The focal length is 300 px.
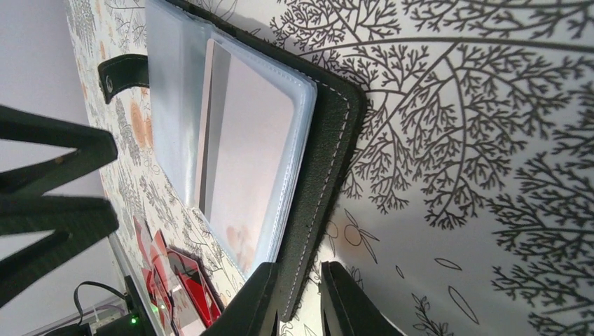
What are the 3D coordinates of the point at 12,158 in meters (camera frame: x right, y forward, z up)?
(-0.515, 0.536, 0.022)

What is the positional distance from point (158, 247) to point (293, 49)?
27.4cm

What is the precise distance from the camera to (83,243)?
0.113 metres

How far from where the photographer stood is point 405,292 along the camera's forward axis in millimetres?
80

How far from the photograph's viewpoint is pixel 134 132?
0.926 ft

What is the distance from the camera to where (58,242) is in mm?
109

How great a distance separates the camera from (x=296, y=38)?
91 millimetres

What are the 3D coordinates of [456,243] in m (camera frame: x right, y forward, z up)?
(0.035, 0.066, -0.016)

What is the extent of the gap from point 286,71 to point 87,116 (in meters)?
0.584

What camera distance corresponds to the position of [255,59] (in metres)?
0.094

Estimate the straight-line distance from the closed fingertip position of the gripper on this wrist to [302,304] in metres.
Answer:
0.033

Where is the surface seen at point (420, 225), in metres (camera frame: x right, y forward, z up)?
(0.029, 0.072, -0.013)

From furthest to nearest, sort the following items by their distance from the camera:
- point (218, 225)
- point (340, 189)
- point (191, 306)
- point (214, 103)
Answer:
point (191, 306) → point (218, 225) → point (214, 103) → point (340, 189)

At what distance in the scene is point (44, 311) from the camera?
0.696 metres

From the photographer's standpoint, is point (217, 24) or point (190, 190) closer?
point (217, 24)

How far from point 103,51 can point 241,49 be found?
0.295m

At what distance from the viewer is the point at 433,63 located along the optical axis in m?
0.062

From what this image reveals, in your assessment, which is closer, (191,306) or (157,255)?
(191,306)

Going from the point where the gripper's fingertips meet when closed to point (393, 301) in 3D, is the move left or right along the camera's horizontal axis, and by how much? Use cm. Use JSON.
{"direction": "right", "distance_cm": 2.5}

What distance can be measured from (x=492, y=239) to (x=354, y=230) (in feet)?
0.123

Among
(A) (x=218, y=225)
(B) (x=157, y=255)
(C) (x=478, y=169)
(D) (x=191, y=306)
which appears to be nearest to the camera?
(C) (x=478, y=169)

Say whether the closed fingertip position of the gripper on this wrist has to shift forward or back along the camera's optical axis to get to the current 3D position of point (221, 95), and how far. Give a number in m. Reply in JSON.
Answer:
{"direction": "forward", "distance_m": 0.019}

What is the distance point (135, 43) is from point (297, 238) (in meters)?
0.204

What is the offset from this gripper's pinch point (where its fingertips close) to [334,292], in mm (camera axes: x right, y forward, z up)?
(7, -24, 5)

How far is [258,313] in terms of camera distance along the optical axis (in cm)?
6.3

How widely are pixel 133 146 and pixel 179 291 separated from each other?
0.148 m

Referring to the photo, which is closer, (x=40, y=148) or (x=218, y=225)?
(x=218, y=225)
